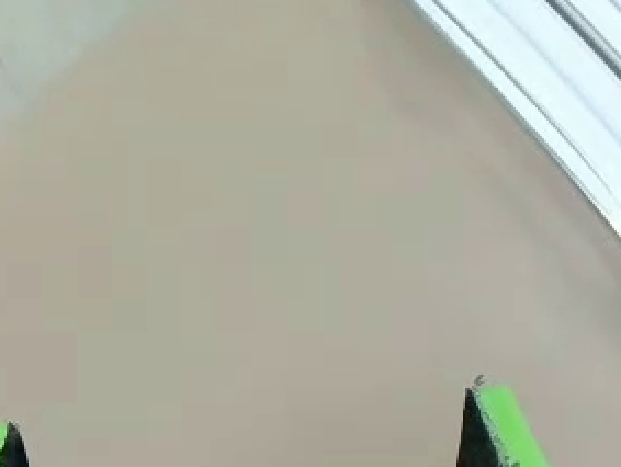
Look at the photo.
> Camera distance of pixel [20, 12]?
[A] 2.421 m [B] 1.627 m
B
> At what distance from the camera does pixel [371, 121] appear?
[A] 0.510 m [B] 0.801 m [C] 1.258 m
A
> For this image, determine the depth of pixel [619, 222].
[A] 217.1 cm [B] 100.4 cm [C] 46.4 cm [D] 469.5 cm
C
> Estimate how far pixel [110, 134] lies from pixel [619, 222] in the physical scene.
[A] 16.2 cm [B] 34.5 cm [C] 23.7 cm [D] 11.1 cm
B
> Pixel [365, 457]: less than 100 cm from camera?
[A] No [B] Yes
B
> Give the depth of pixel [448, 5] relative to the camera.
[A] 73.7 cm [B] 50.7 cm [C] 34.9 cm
B
